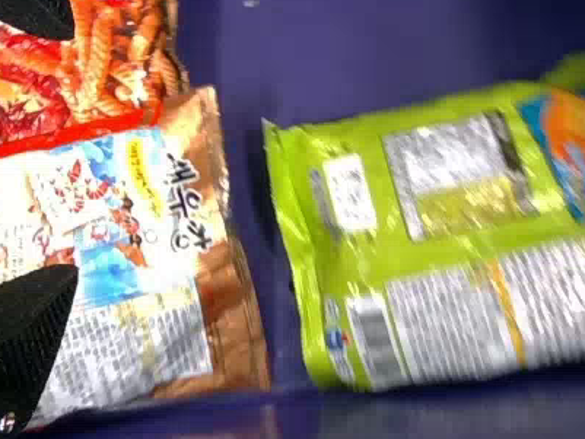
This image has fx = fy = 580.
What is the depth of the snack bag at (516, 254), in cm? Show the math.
Physical span ≈ 14.0 cm
Endpoints: (484, 91), (538, 366)
Span in pixels = sqrt((538 - 484)^2 + (366 - 91)^2) = 280 px
Distance from the camera = focal length * physical span / span in pixels = 580 * 14.0 / 280 = 29.0 cm
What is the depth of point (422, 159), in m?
0.295
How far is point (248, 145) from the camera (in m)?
0.359
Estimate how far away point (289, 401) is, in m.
0.321
